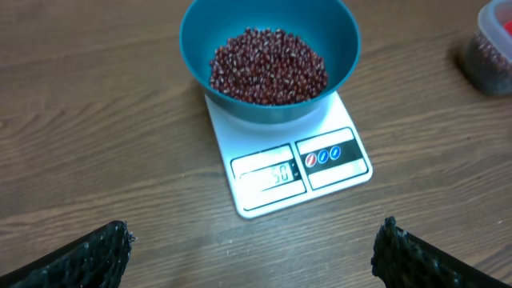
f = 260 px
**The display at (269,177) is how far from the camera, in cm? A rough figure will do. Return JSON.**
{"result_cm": 27}

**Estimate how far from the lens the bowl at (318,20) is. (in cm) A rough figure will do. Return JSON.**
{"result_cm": 29}

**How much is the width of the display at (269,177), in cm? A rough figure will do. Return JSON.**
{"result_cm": 2}

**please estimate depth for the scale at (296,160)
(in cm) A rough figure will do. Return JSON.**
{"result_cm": 28}

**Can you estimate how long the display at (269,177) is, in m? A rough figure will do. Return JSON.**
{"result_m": 0.05}

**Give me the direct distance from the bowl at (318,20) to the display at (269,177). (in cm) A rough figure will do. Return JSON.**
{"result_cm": 18}

